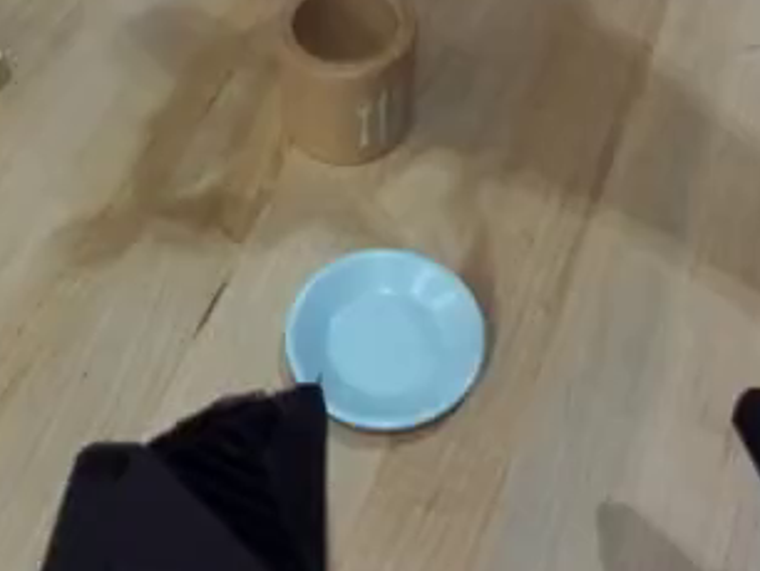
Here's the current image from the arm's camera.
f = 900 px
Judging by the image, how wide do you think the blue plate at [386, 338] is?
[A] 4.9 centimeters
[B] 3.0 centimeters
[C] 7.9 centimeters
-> [C]
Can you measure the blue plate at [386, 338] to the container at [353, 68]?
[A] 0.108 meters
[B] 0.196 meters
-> [A]
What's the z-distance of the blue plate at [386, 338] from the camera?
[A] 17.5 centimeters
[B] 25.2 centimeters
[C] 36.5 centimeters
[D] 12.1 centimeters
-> [C]
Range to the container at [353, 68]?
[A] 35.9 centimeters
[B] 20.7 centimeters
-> [A]
